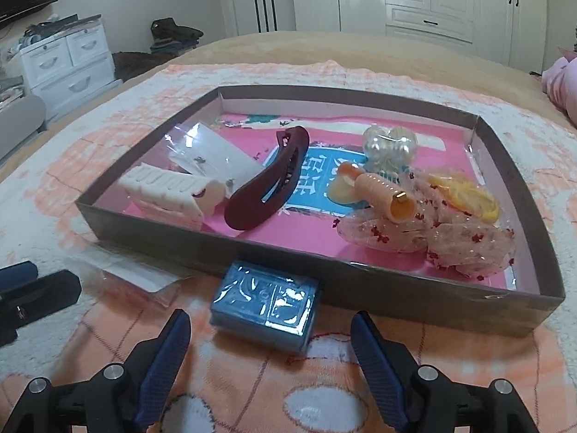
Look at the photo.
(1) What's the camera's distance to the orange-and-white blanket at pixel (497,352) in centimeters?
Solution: 10.3 cm.
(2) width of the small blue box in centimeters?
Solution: 4.2 cm.
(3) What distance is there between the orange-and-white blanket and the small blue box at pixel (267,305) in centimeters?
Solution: 12.2 cm.
